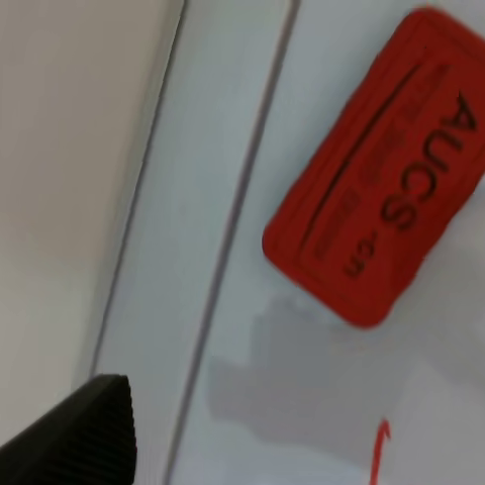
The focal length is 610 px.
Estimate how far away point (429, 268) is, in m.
0.24
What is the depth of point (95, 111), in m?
0.24
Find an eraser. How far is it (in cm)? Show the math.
Location: (403, 167)
Endpoints: (307, 291), (484, 41)
Size in the image = sqrt((484 - 307)**2 + (291 - 41)**2) = 306 px
Real size ~ 10.6 cm
Depth = focal length * real size / size in the image = 610 * 10.6 / 306 = 21.1 cm
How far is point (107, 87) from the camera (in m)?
0.24
